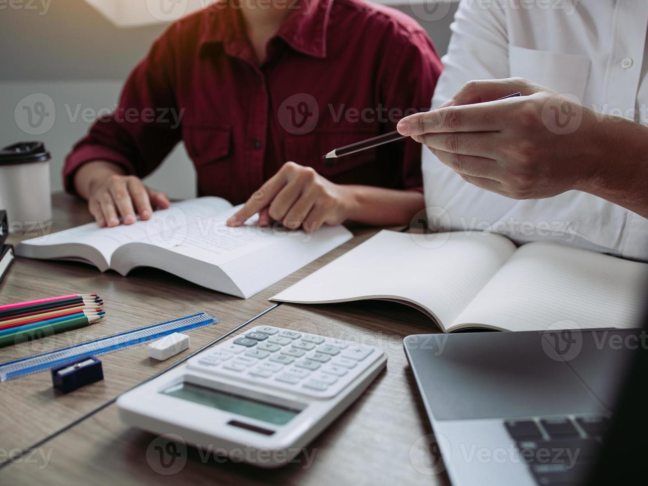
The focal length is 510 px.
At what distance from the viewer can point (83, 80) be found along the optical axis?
6.73ft

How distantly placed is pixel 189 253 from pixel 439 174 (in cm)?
47

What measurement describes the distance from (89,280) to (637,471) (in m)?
0.69

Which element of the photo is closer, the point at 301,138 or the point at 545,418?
the point at 545,418

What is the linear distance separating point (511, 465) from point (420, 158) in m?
0.82

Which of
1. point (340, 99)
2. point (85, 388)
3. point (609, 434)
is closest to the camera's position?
point (609, 434)

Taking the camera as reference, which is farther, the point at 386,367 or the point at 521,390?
the point at 386,367

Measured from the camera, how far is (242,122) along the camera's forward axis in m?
1.23

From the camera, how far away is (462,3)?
0.97 m

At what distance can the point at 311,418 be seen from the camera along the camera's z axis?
36cm

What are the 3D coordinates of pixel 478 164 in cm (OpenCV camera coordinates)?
(18, -9, 60)

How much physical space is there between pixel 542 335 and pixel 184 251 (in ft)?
1.49

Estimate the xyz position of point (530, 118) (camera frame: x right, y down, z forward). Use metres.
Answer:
(0.22, -0.13, 0.53)

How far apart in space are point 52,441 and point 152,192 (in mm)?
720

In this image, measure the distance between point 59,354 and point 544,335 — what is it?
1.52ft

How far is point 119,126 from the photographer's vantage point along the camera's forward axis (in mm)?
1340

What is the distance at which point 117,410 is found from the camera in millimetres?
405

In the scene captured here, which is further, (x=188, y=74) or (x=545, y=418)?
(x=188, y=74)

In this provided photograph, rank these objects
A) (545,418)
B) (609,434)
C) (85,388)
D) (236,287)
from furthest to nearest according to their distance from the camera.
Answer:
(236,287), (85,388), (545,418), (609,434)

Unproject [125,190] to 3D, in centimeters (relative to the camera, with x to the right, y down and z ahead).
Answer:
(-38, -10, 97)

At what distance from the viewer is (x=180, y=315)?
59 cm

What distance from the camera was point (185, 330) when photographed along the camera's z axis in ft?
1.81

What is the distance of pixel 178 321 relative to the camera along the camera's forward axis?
1.87ft
